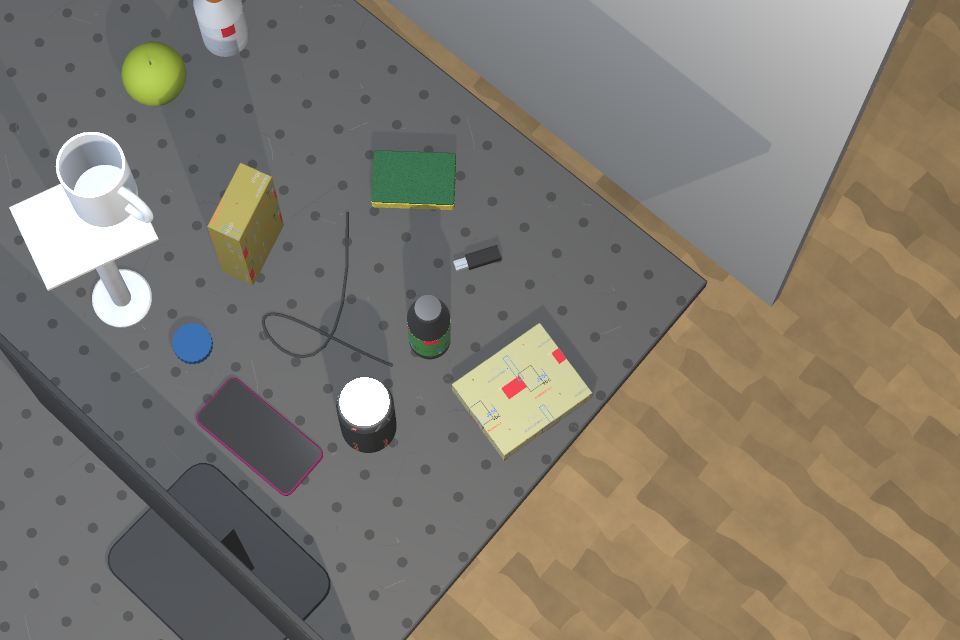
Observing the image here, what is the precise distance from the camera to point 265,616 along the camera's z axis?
2.842 metres

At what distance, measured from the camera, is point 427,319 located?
9.426 ft

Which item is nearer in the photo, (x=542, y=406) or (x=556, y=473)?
(x=542, y=406)

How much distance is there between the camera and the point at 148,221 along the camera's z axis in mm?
2669

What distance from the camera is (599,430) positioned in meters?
3.904

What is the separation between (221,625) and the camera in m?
2.924

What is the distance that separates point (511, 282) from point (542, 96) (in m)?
0.918

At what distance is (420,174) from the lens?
3040 millimetres

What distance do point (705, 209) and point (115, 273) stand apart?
3.825 feet

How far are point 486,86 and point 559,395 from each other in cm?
116.7

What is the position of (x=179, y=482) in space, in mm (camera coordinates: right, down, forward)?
(-347, 188, 2964)

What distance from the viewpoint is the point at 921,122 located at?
402.9 centimetres

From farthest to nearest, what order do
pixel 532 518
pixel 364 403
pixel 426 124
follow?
1. pixel 532 518
2. pixel 426 124
3. pixel 364 403

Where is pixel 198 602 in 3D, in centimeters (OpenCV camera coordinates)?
(-32.1, 32.2, 293.0)

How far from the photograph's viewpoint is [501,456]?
117.24 inches

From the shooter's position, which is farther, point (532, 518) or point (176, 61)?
point (532, 518)

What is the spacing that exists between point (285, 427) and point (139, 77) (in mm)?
449

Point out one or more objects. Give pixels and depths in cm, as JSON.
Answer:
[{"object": "phone", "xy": [259, 436], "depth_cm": 298.0}, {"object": "bottle", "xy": [429, 327], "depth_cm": 289.6}]
